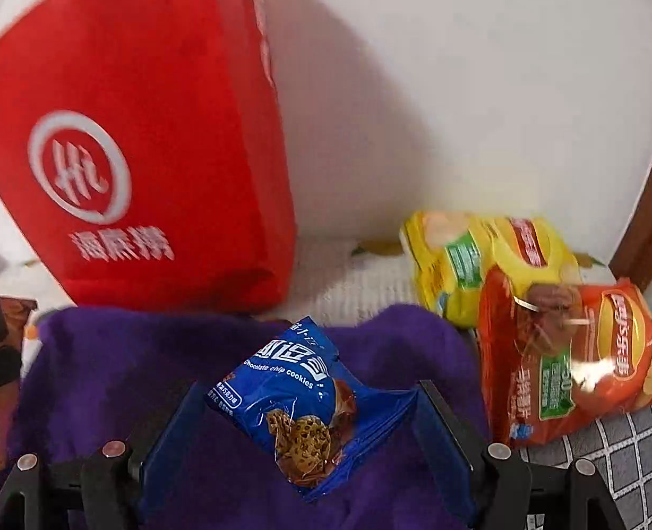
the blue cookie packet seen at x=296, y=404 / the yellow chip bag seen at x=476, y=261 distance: 18.1 cm.
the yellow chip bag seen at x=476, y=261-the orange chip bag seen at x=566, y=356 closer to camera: The orange chip bag.
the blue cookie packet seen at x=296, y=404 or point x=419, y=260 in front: The blue cookie packet seen at x=296, y=404.
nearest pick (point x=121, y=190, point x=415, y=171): Point x=121, y=190.
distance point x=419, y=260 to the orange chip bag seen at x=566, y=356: 13.8 cm.
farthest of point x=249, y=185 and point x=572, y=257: Point x=572, y=257.
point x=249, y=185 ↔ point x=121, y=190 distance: 8.1 cm.
